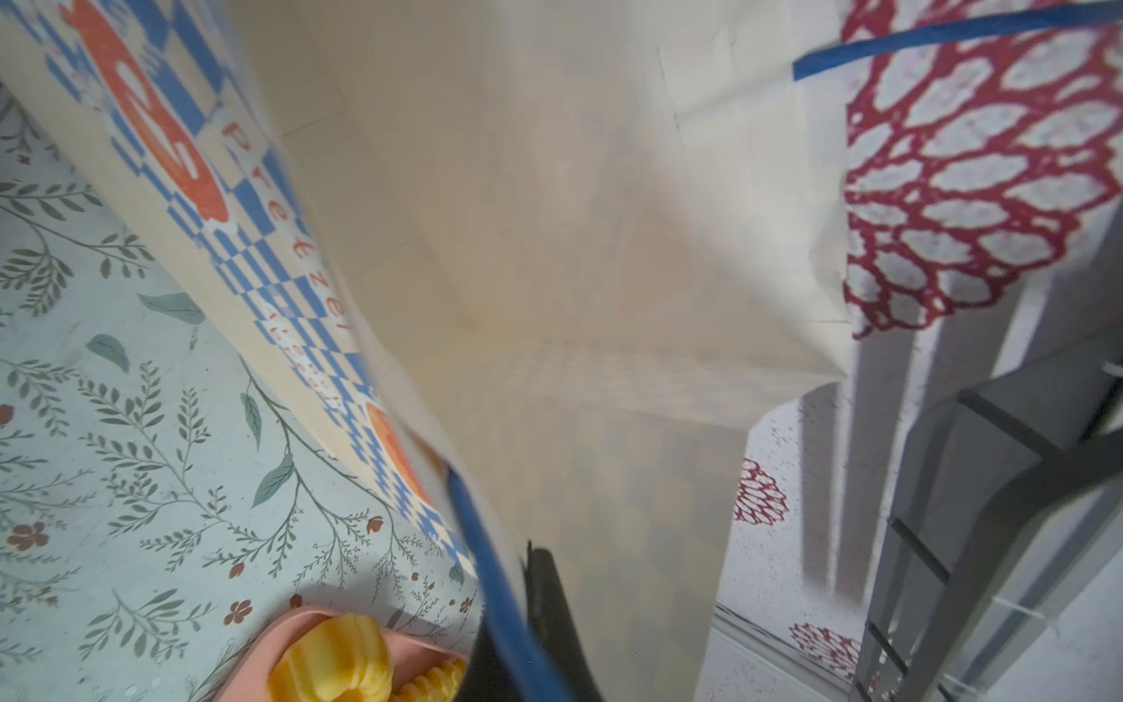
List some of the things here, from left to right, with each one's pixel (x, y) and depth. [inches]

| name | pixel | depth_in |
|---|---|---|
| yellow corn cob | [344, 658] | 11.8 |
| pink bowl | [411, 657] | 15.6 |

